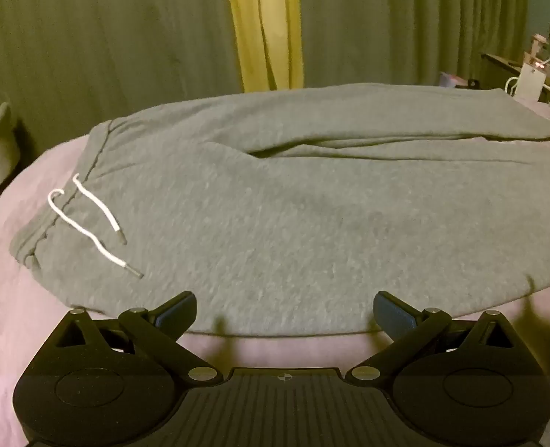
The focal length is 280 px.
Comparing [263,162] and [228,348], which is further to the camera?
[263,162]

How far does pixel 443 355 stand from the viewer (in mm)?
60

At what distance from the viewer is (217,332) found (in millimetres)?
200

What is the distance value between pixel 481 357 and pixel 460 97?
2.302ft

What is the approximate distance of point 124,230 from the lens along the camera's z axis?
0.872 feet

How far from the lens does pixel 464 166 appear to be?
0.31 metres

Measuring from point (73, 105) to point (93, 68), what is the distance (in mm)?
242

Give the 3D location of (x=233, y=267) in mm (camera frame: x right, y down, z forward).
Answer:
(-36, 38, 235)

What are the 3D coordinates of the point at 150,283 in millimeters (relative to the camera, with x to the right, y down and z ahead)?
(-113, 54, 226)

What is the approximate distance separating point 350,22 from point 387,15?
201 mm

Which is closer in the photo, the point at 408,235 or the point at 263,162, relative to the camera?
the point at 408,235

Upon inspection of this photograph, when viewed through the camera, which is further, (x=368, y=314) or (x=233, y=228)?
(x=233, y=228)

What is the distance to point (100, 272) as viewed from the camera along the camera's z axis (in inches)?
9.01

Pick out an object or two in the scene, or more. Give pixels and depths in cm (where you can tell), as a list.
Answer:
- grey pants (283,211): 26.4 cm
- bed (31,315)

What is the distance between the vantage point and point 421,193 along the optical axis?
277 mm

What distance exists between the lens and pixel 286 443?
42 millimetres

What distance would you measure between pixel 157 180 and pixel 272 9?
1060 mm

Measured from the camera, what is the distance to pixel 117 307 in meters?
0.20
